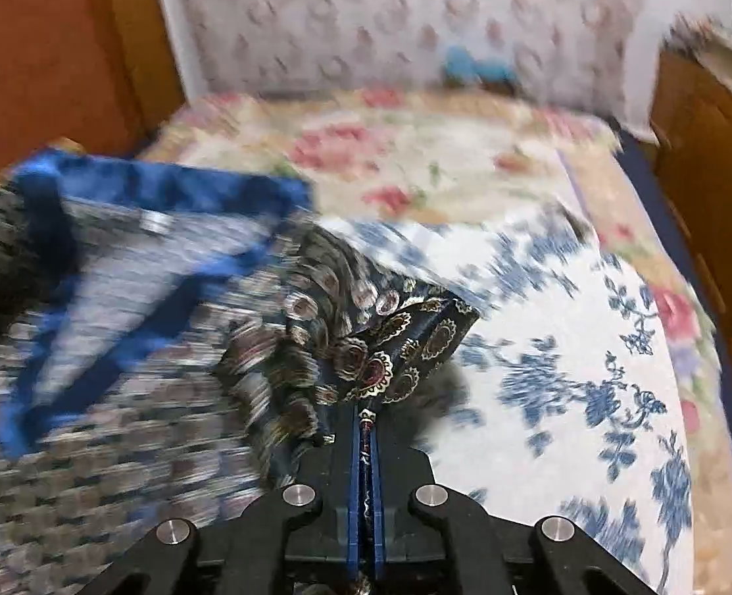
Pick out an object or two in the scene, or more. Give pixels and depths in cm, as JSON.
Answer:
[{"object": "floral bedspread", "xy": [563, 337], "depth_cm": 17.8}]

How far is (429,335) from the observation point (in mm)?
143

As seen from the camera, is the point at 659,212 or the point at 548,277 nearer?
the point at 548,277

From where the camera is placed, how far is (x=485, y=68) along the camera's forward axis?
58.91 inches

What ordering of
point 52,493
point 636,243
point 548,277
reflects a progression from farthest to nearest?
point 636,243
point 548,277
point 52,493

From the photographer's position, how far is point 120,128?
3.476ft

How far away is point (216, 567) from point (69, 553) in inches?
5.04

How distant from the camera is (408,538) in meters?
0.07

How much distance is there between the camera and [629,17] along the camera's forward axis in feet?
3.89

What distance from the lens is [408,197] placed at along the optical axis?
0.75 meters

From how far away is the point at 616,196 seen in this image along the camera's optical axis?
29.07 inches

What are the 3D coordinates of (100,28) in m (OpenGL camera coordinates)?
(-0.798, 0.832, -0.851)

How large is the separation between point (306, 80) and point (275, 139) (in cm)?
99.4

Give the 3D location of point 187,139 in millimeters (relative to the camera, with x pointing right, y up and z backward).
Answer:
(-522, 472, -1071)

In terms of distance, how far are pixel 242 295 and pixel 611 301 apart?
0.632 ft

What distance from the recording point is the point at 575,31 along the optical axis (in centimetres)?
131.9

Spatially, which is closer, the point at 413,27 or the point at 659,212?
the point at 659,212

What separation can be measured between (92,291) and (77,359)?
0.06m
